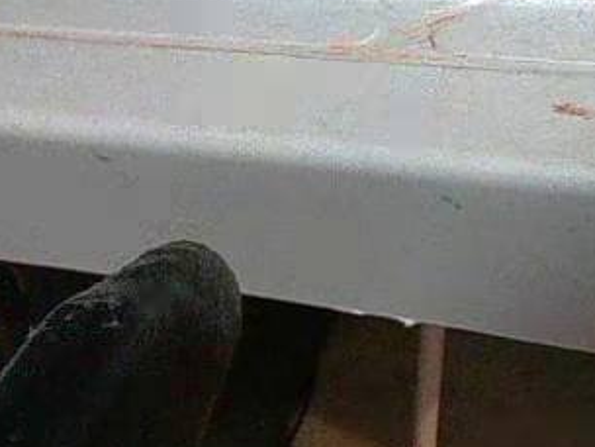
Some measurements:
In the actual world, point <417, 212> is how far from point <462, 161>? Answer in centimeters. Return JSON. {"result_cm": 1.4}
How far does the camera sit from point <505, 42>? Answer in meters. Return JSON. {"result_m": 0.169}
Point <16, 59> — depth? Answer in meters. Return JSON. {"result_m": 0.195}
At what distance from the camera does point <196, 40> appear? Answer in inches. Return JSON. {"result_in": 7.5}
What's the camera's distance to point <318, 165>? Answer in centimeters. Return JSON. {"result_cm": 14.8}
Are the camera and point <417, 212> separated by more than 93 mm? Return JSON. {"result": true}
